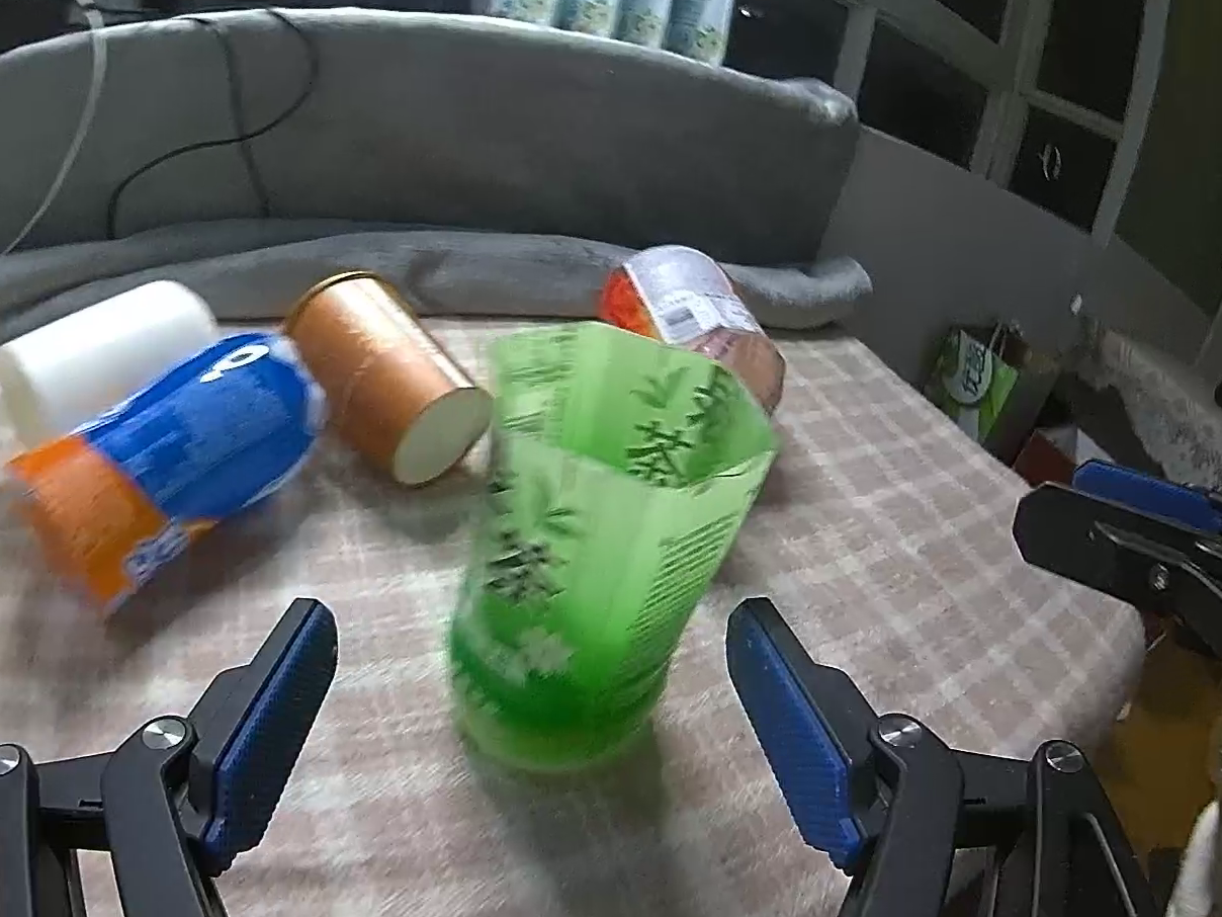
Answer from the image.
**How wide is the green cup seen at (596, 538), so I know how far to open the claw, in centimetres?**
About 5.2 cm.

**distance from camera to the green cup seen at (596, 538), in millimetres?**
About 110 mm.

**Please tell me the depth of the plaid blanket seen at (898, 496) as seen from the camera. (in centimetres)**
About 31.1 cm.

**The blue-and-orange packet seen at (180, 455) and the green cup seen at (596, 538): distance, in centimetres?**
About 14.7 cm.

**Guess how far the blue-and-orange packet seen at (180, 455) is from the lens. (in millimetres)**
About 183 mm.

